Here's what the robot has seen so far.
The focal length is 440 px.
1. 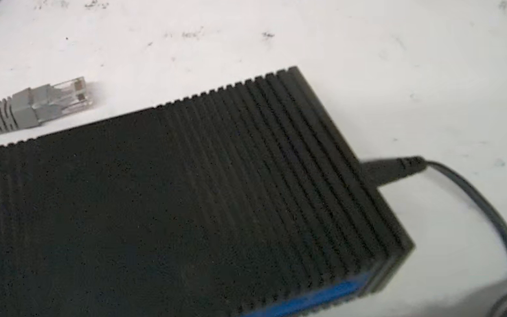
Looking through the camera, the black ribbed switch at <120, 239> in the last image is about 11.3 centimetres away.
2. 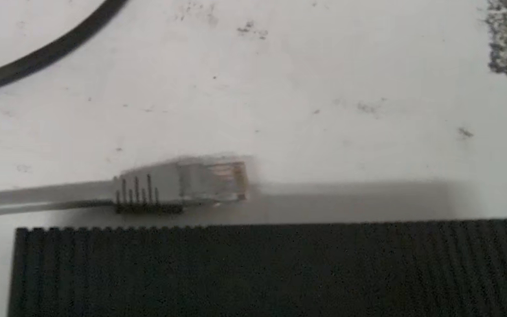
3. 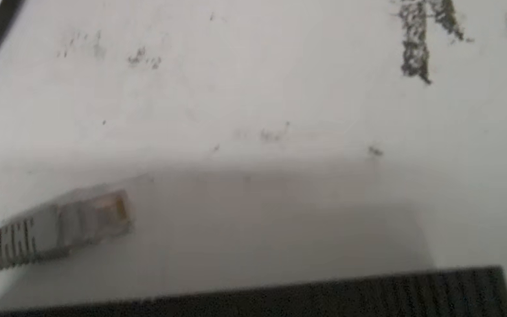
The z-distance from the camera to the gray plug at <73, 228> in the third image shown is 12.2 centimetres.
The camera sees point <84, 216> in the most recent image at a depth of 12.4 centimetres.
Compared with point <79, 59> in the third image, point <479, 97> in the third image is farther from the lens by 3.0 centimetres.
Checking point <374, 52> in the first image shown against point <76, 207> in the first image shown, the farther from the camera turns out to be point <374, 52> in the first image shown.
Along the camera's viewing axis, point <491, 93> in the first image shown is 19.8 centimetres out.
